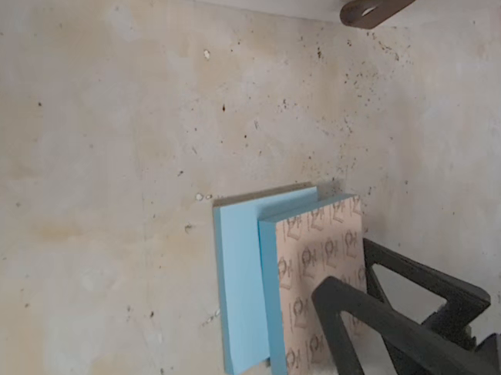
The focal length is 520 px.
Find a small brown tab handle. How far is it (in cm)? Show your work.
Position in the image: (368, 11)
Opposite edges: (341, 19), (414, 0)
Span in the image = √((414 − 341)² + (19 − 0)²) = 75 px
True span ≈ 3.7 cm
Distance = focal length × true span / span in the image = 520 × 3.7 / 75 = 25.7 cm
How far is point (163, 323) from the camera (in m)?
0.224
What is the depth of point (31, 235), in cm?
18.7
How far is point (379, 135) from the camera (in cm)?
35.1
